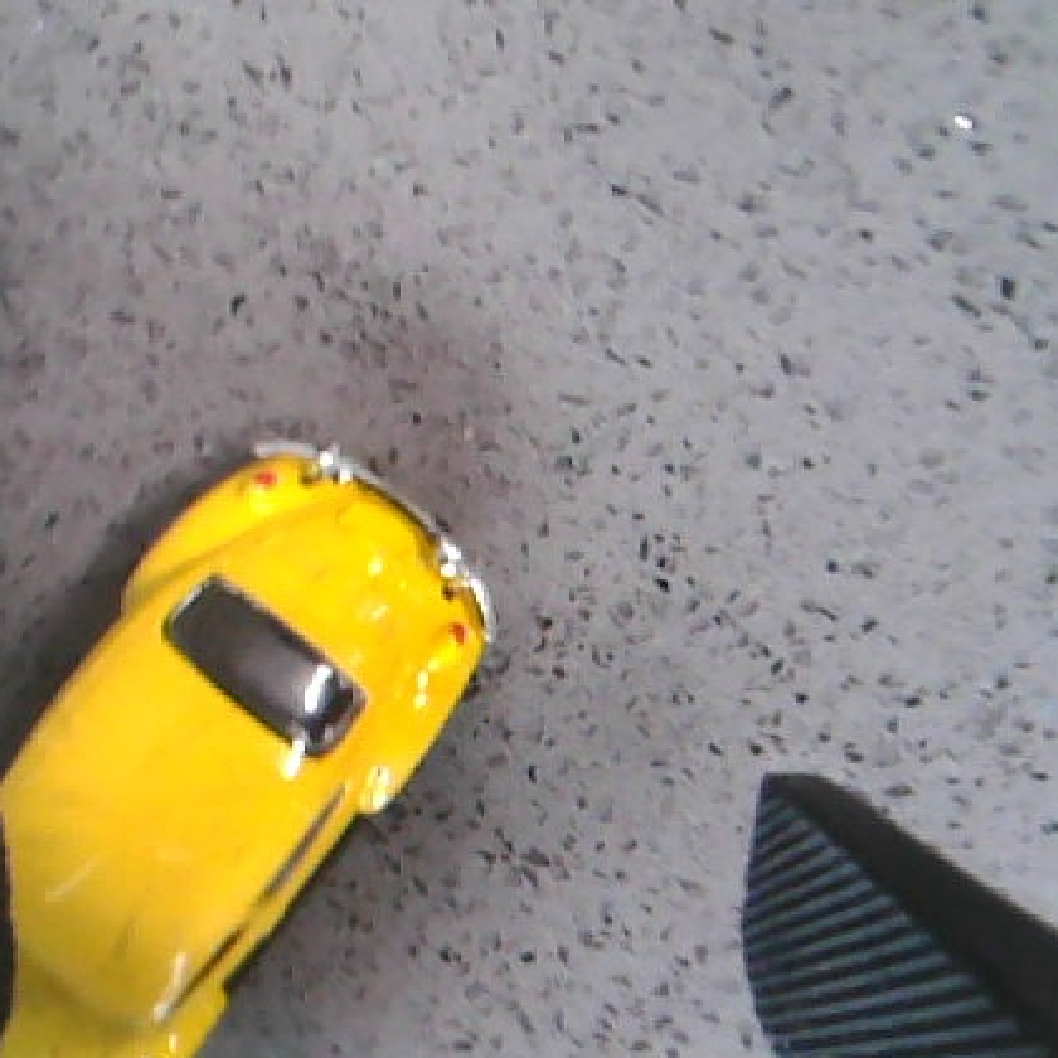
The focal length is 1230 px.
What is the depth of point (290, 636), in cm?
15.6
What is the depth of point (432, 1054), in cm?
18.7
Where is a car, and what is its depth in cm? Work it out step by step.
Pixel: (288, 656)
Edge pixels: (57, 695), (308, 878)
Span in the image = √((308 - 57)² + (878 - 695)²) = 311 px
Real span ≈ 4.0 cm
Distance = focal length · real span / span in the image = 1230 · 4.0 / 311 = 15.8 cm
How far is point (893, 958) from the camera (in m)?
0.084
